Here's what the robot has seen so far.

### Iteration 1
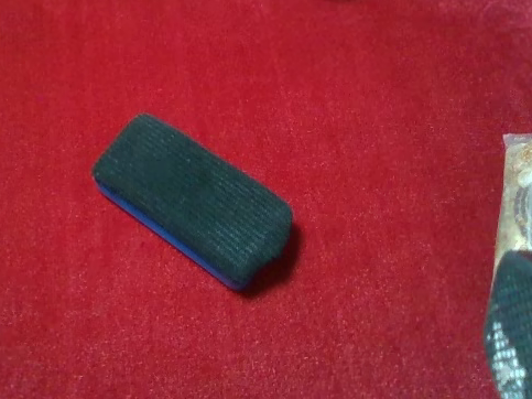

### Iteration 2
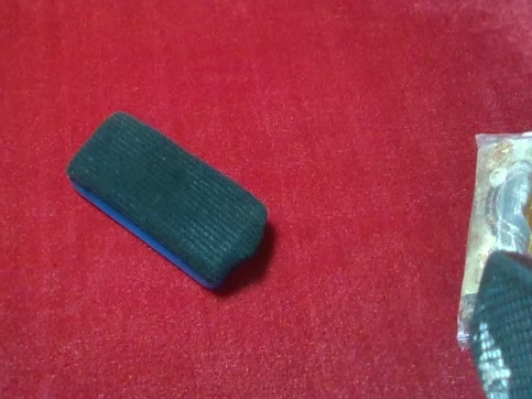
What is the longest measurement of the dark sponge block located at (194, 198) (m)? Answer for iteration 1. 0.116
